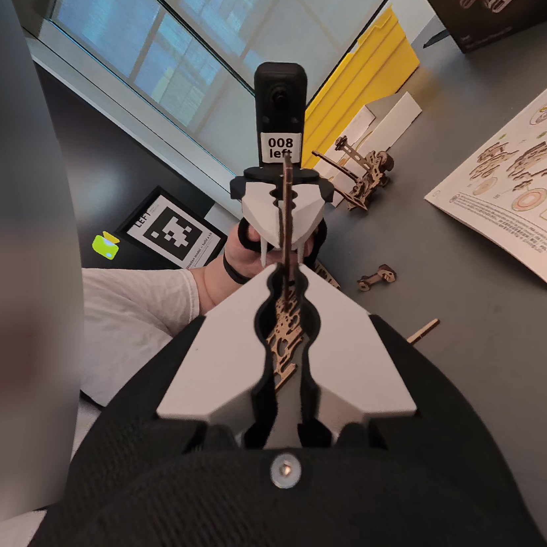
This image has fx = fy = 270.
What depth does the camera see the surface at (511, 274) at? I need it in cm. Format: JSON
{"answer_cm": 13.5}
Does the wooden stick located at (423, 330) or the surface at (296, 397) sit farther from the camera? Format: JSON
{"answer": "surface at (296, 397)"}
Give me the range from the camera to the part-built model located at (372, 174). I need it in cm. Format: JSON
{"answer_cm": 29.8}
